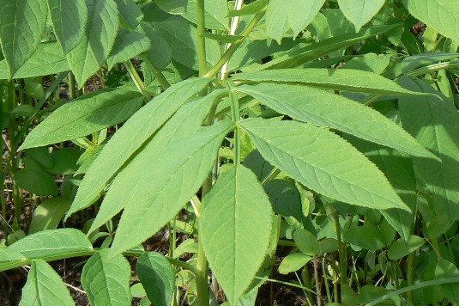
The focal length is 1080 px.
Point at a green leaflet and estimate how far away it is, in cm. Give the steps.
Pixel: (335, 114)
Edges: (240, 87), (432, 156)
Size in the image = √((432 - 240)² + (156 - 87)²) = 204 px
True size ≈ 7.6 cm
Distance = focal length × true size / size in the image = 1080 × 7.6 / 204 = 40.2 cm
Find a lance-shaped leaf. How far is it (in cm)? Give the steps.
Pixel: (323, 162)
Edges: (242, 121), (405, 206)
Size in the image = √((405 - 242)² + (206 - 121)²) = 184 px
True size ≈ 6.5 cm
Distance = focal length × true size / size in the image = 1080 × 6.5 / 184 = 38.2 cm
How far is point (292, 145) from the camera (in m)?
0.393
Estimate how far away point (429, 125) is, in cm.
46.3
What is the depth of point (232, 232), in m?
0.376
